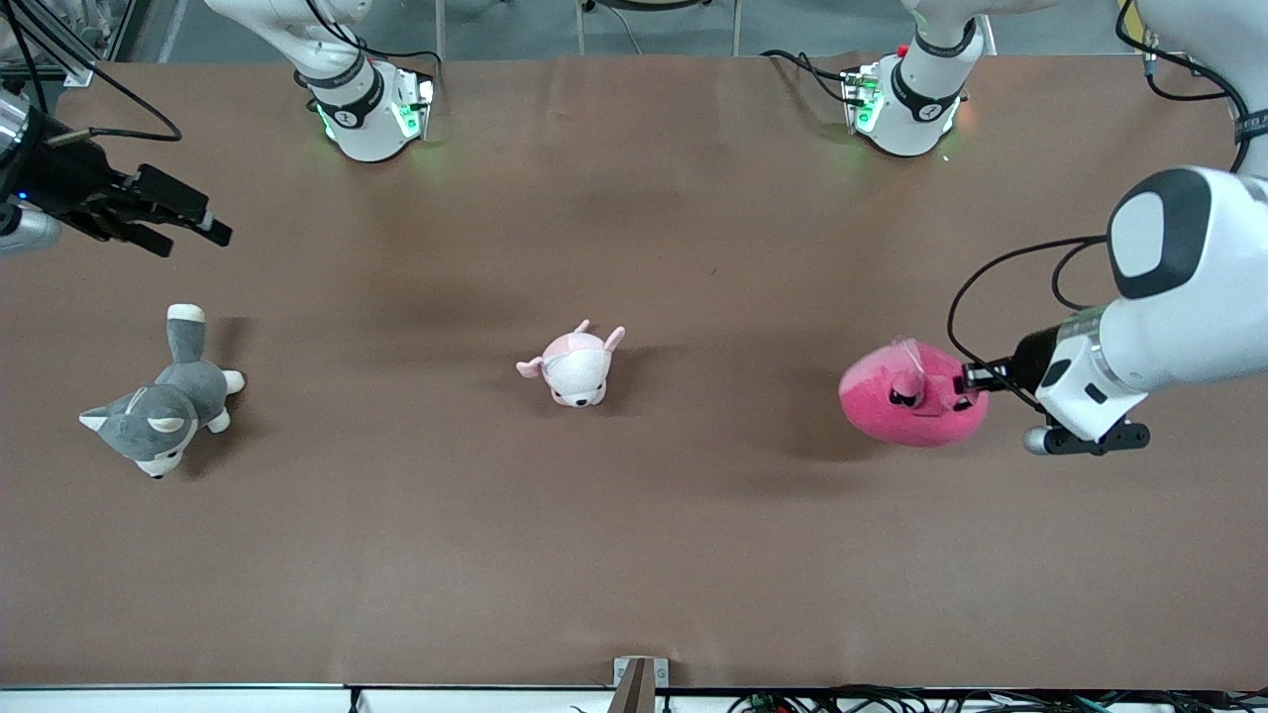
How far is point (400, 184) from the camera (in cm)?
127.9
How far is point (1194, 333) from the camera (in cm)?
49.8
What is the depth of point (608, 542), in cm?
103.0
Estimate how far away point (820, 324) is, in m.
1.16
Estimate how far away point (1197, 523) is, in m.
1.02
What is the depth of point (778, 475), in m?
1.06
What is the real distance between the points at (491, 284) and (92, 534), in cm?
75.1
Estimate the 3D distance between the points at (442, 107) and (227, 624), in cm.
100.7
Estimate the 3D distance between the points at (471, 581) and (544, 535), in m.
0.13
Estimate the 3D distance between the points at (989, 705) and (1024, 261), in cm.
74.9
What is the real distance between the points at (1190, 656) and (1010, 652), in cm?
25.9
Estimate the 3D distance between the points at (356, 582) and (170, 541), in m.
0.31
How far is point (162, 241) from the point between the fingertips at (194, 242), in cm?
4.4
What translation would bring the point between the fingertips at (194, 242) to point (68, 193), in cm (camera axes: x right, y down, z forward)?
-1.9, -1.9, -13.2
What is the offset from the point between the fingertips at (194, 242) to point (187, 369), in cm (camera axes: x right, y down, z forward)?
-25.6, 14.3, 36.3
